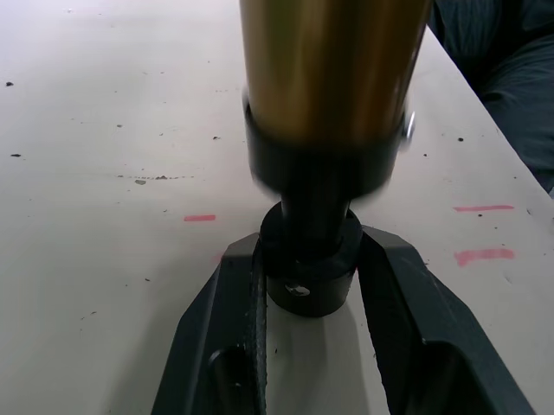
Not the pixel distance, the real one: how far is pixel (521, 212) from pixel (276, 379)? 10.3 cm
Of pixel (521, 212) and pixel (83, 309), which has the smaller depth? Pixel (83, 309)
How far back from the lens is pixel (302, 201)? 6.7 cm
